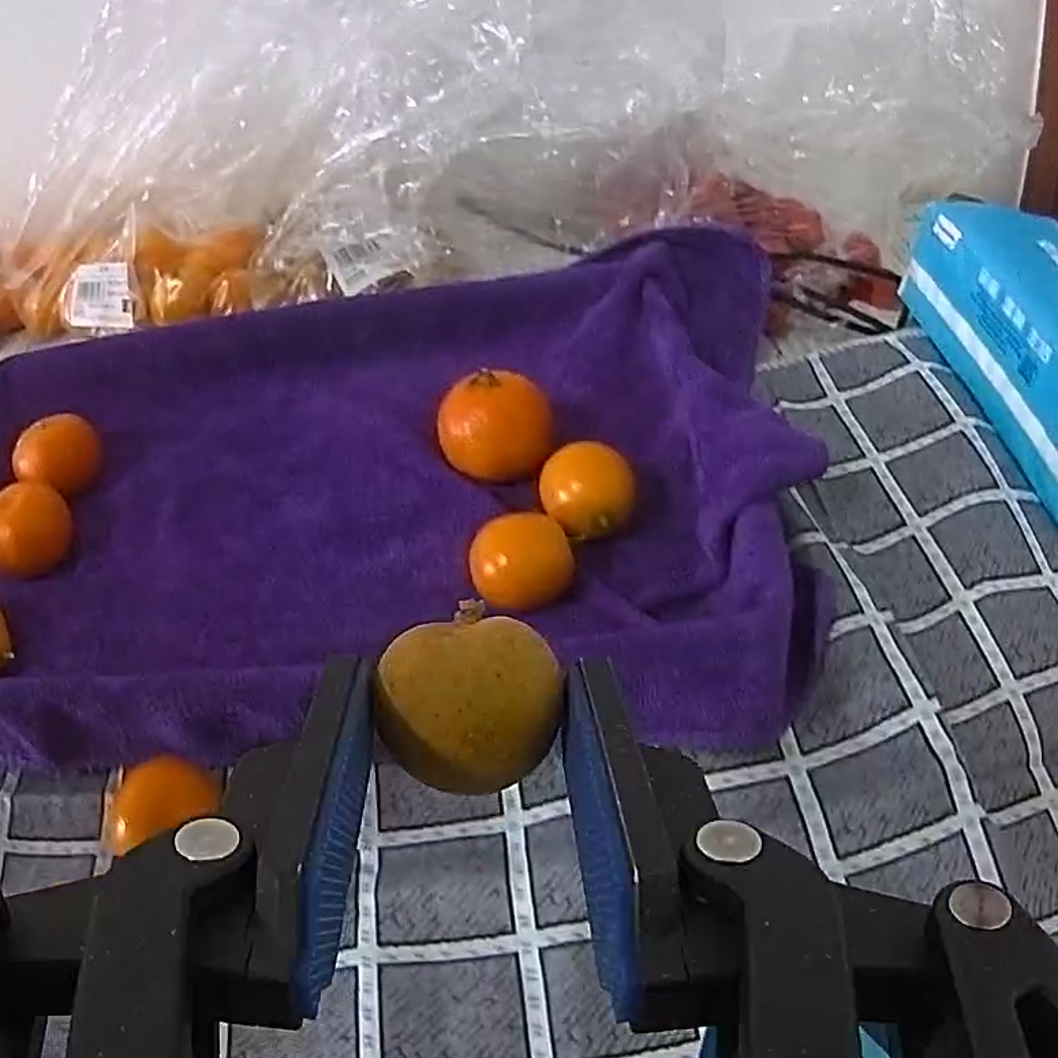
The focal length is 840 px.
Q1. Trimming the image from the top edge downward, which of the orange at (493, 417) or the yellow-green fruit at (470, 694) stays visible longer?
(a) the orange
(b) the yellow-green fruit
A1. b

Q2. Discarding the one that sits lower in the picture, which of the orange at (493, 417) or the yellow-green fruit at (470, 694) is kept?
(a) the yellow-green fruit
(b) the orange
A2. b

